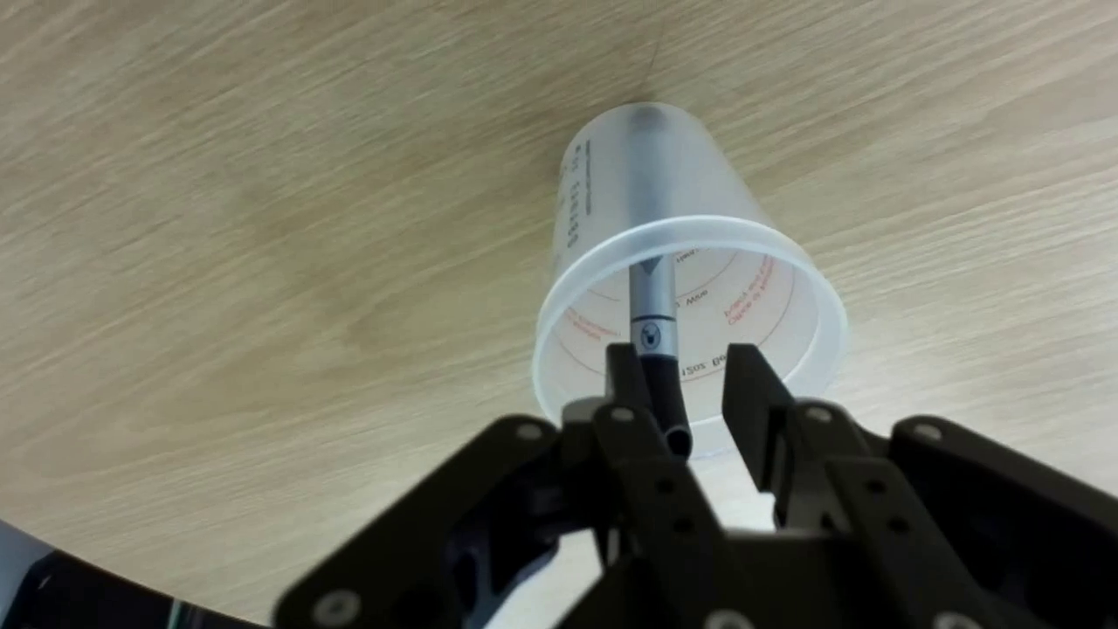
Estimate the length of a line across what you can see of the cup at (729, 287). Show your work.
True size ≈ 8.0 cm
Edge pixels: (553, 261), (843, 305)
Size in the image = √((843 - 553)² + (305 - 261)²) = 293 px
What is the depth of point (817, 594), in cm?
8.4
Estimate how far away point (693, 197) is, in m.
0.174
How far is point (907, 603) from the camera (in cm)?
7.2
